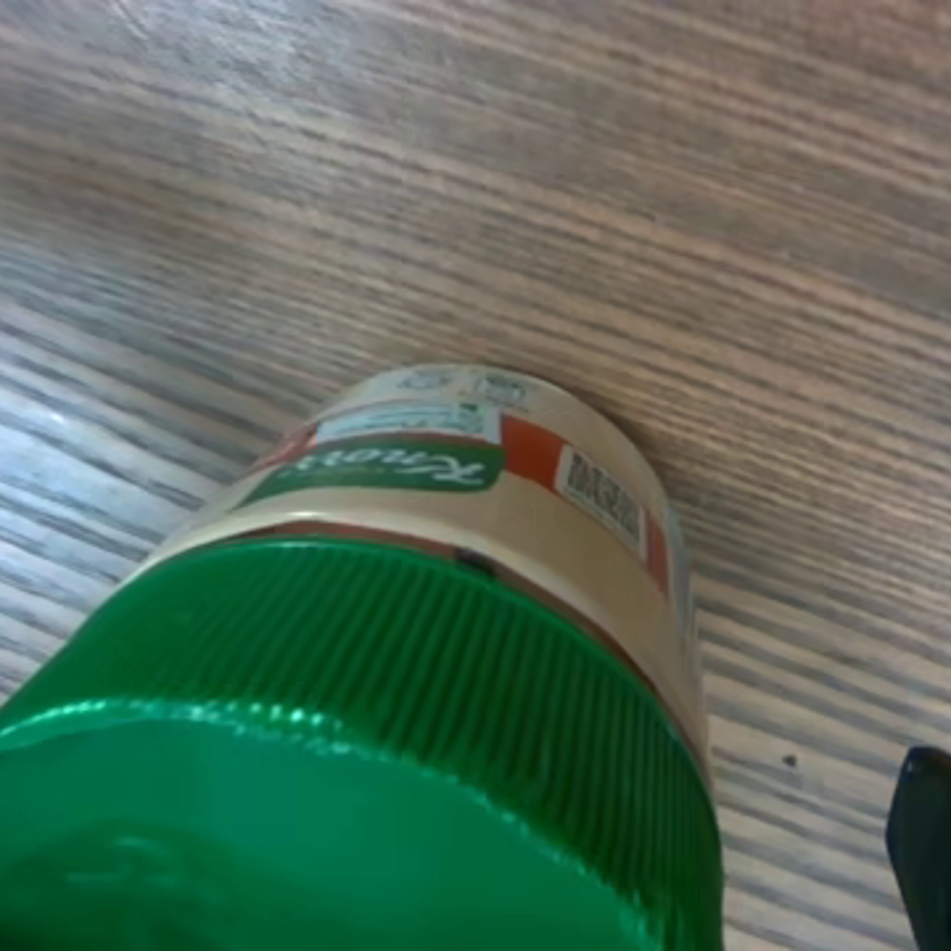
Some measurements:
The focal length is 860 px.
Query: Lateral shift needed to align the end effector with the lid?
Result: About 0.9 centimetres left.
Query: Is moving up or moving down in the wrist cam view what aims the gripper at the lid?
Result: Go up.
